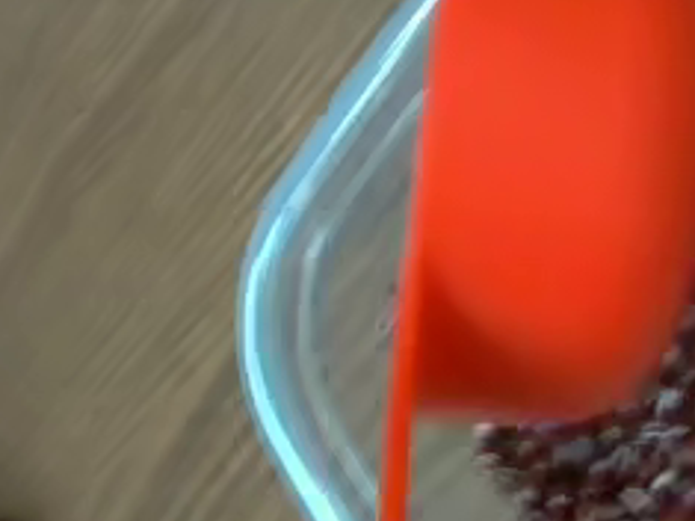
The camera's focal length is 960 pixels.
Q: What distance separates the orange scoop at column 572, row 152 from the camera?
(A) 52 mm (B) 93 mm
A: B
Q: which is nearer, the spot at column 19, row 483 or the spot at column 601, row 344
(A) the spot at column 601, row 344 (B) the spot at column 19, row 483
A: A
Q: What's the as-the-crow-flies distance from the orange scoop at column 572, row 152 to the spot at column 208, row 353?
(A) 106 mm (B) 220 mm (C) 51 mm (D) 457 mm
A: B
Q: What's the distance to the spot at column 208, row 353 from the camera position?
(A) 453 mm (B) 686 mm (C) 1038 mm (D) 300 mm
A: D
